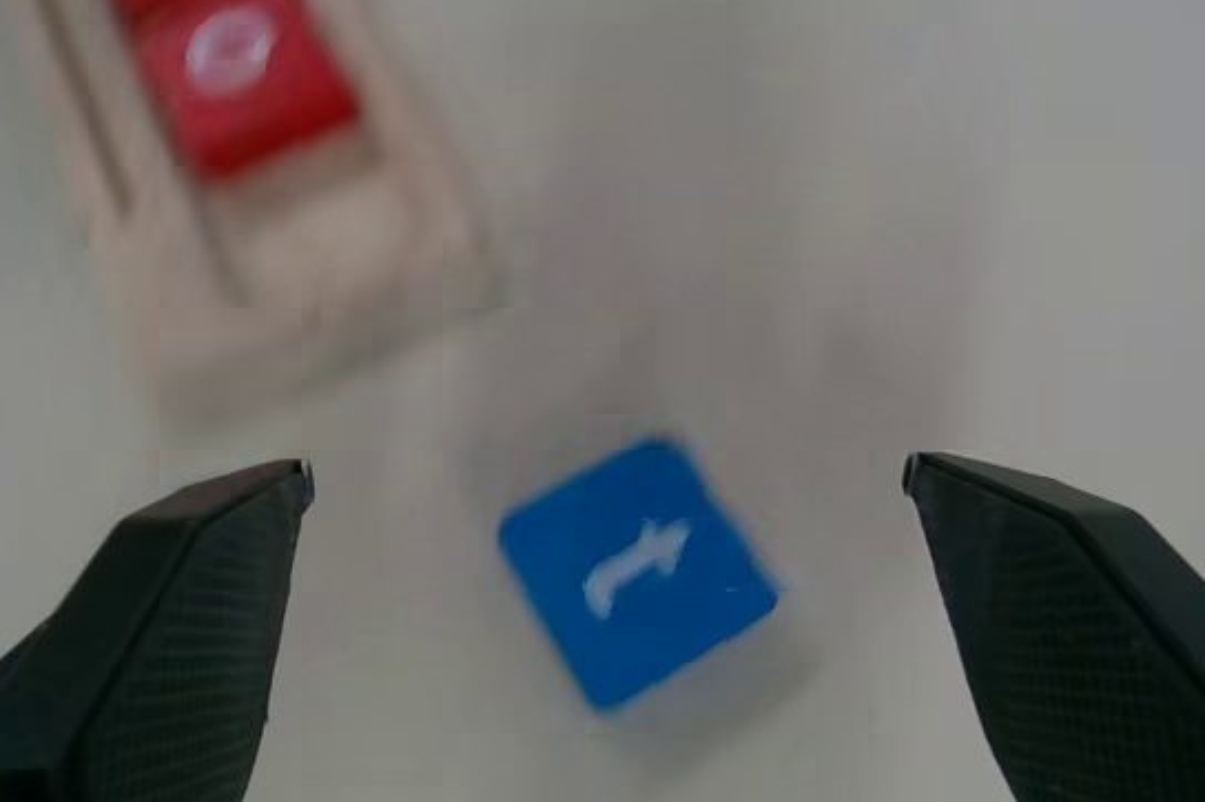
Teleop here, how wide is the blue block at 641,579 so I can set the jaws in centimetres?
Answer: Maybe 3.1 centimetres.
